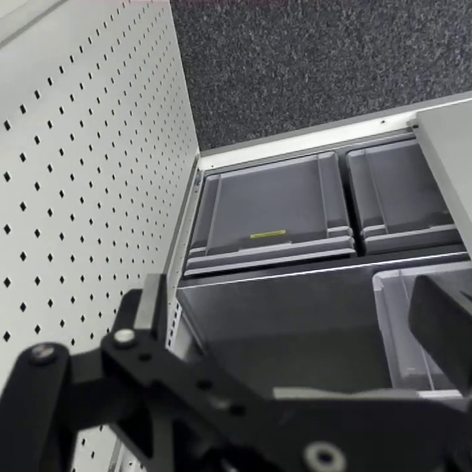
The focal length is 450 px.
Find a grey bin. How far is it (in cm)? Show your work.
Position in the image: (273, 210)
Opposite edges: (195, 222), (344, 202)
Size in the image = √((344 − 195)² + (222 − 202)²) = 150 px
True size ≈ 38.6 cm
Distance = focal length × true size ÷ size in the image = 450 × 38.6 ÷ 150 = 115.8 cm
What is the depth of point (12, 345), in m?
0.456
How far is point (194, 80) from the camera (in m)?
1.273
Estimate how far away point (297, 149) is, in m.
1.325
